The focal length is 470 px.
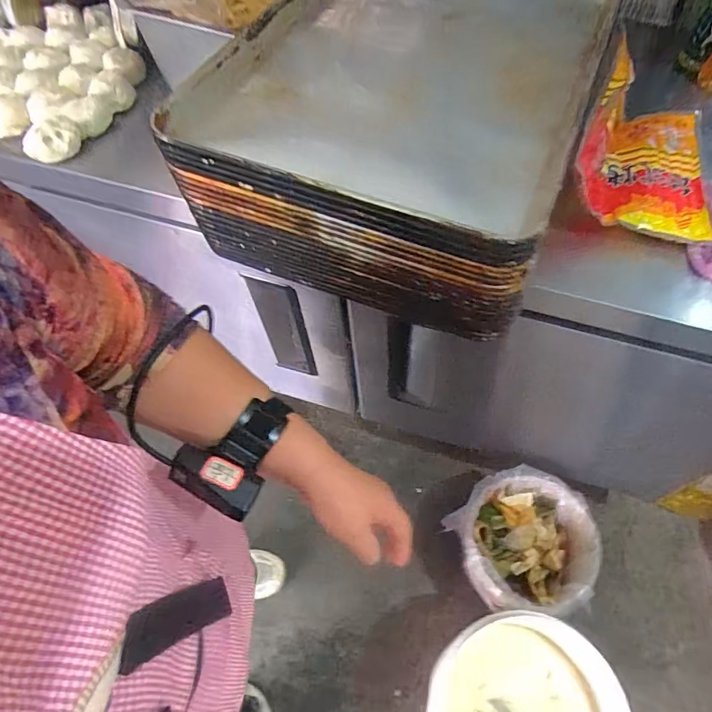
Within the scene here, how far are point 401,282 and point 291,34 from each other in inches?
14.32

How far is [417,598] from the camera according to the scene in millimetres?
1116

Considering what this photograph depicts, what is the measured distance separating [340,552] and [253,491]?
2.831ft

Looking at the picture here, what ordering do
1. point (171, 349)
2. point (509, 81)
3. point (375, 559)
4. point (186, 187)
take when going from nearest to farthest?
1. point (171, 349)
2. point (375, 559)
3. point (186, 187)
4. point (509, 81)

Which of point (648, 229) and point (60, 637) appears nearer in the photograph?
point (60, 637)

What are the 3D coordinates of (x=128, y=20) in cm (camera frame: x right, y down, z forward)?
(-35.3, -53.5, 78.8)

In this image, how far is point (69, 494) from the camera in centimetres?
23.1

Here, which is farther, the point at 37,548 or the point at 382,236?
the point at 382,236

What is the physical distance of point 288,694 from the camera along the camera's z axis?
1.068 m

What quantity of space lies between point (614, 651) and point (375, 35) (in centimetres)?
131.1

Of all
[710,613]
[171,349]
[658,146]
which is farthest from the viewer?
[710,613]

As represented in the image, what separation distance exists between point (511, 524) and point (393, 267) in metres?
0.776

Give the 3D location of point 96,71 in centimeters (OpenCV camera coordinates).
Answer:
(-40.9, -46.1, 80.7)

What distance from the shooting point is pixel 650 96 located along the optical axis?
918 millimetres

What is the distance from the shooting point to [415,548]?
1.162 meters

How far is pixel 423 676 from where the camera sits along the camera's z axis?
1029 mm

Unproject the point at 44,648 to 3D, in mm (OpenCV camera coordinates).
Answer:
(-128, 123, 213)

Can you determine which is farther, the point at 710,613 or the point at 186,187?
the point at 710,613

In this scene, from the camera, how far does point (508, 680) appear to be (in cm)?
80.6

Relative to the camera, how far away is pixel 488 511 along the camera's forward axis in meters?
1.034

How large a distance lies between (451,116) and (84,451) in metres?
0.532

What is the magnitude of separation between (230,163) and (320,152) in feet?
0.451

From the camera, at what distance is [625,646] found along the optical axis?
3.340ft
